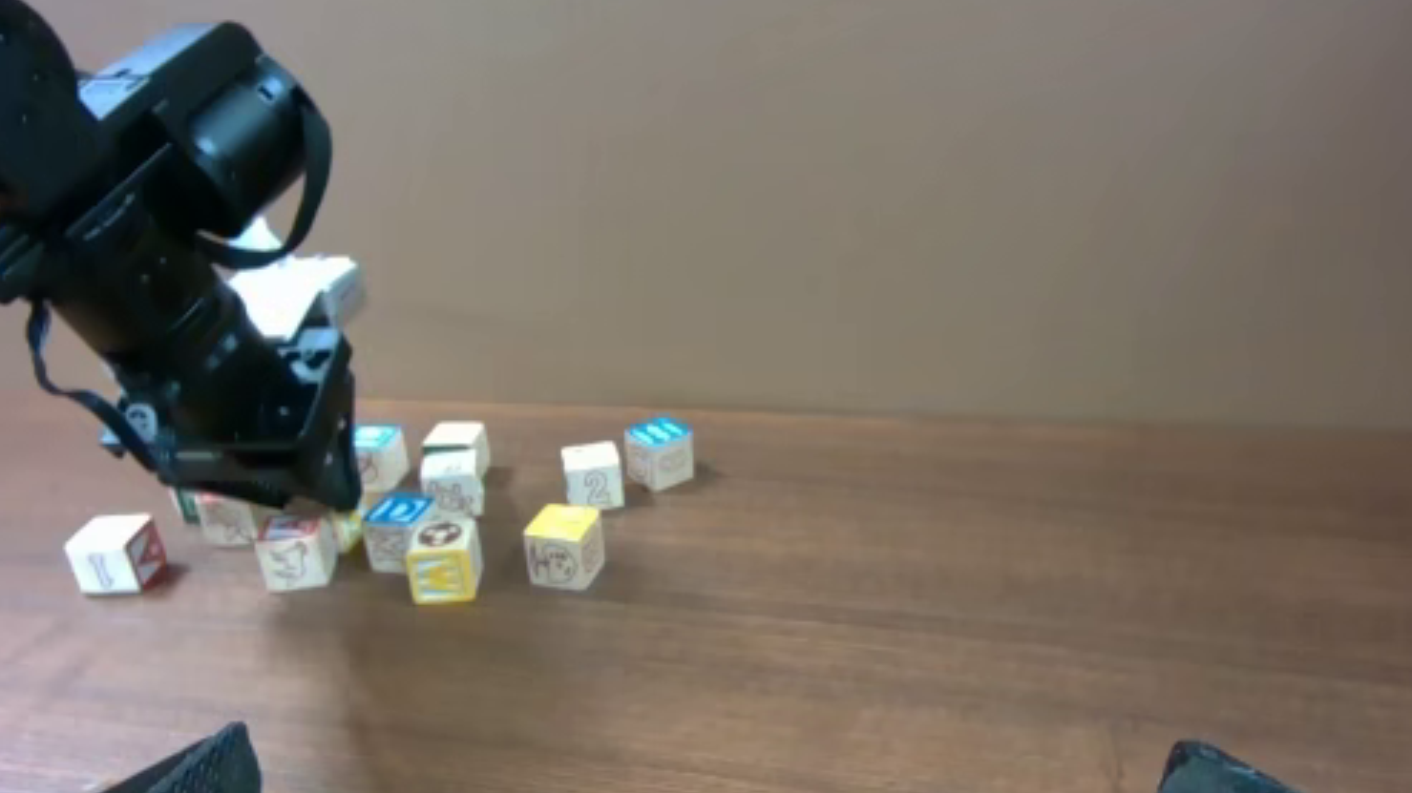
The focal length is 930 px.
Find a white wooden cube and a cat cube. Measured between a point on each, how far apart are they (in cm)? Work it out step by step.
White wooden cube: at (115, 551), depth ≈ 46.1 cm
Cat cube: at (565, 556), depth ≈ 44.8 cm
Offset across the image ≈ 22.7 cm
Depth offset = 46.1 - 44.8 = 1.3 cm
Distance = sqrt(offset across the image^2 + depth offset^2) = sqrt(22.7^2 + 1.3^2) = 22.7 cm
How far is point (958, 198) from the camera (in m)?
0.561
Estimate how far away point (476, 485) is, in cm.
51.1
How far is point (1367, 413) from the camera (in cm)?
56.7
